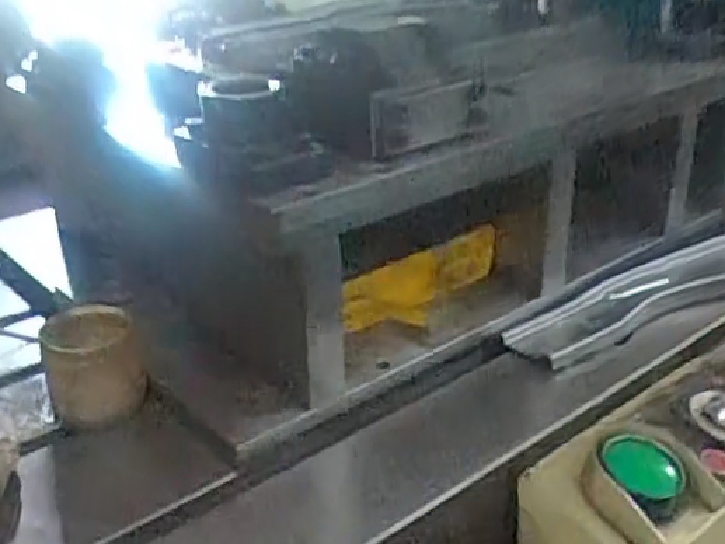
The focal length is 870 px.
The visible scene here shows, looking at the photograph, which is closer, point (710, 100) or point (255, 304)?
point (710, 100)

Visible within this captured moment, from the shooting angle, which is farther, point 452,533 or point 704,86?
point 704,86

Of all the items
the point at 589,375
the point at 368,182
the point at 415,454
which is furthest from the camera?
the point at 589,375

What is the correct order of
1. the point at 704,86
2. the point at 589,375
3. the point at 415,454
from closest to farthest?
the point at 415,454 → the point at 589,375 → the point at 704,86

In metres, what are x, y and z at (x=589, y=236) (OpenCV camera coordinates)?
(0.265, -0.042, 1.015)

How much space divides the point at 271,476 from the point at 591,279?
464mm

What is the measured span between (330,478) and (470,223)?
314 millimetres

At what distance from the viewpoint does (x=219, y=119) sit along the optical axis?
742mm

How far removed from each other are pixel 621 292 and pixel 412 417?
331mm

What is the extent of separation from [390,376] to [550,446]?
15.9 centimetres

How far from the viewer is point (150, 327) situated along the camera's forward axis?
32.00 inches

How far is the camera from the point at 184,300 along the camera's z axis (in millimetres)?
1151

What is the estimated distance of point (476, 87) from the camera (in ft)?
2.737

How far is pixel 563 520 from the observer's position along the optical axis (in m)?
0.768

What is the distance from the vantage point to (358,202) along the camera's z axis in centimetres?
73.4

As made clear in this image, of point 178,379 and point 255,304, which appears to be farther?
point 255,304

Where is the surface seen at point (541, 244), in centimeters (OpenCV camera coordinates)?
(21.7, -3.3, 105.2)

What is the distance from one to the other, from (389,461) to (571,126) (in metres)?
0.414

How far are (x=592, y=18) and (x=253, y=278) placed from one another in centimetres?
54.8

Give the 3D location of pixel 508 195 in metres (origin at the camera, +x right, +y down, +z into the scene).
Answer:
(0.156, -0.082, 0.931)

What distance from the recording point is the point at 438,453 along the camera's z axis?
0.812 m

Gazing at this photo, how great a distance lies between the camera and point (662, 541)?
28.19 inches

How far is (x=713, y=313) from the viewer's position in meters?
0.987
